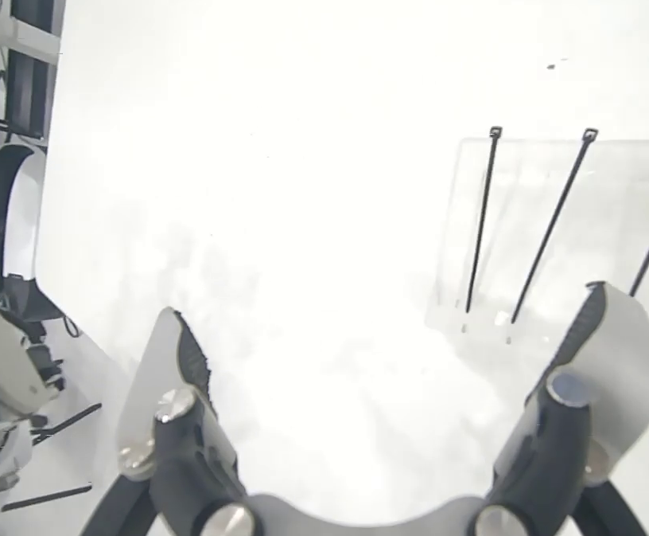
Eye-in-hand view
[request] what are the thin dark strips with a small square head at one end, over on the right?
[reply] They look like black zip ties.
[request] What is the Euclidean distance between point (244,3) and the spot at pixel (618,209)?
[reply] 30.6 centimetres
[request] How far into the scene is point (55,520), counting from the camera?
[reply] 248.6 centimetres
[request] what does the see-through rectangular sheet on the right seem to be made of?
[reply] clear plastic or acrylic
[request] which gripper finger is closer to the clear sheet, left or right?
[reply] the right one
